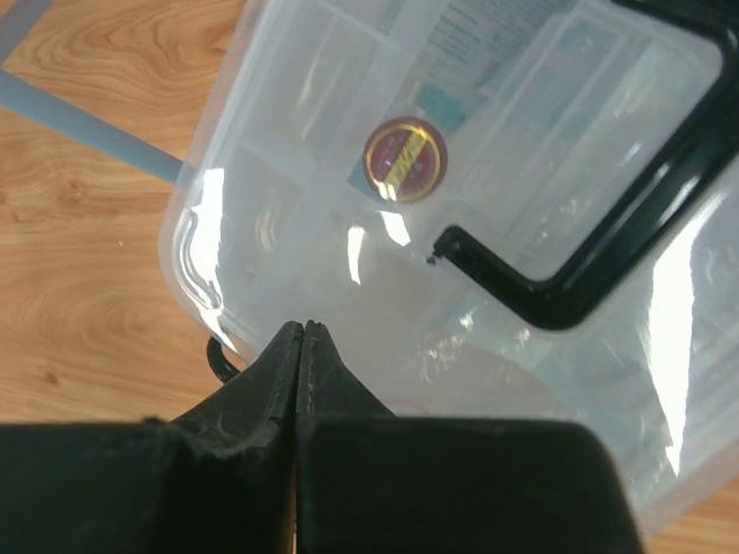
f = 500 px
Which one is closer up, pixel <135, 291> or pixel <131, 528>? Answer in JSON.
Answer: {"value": "pixel <131, 528>"}
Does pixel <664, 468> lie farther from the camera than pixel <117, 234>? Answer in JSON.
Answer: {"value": false}
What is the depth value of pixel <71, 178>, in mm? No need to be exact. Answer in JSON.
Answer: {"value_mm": 347}
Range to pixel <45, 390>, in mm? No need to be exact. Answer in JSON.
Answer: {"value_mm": 415}
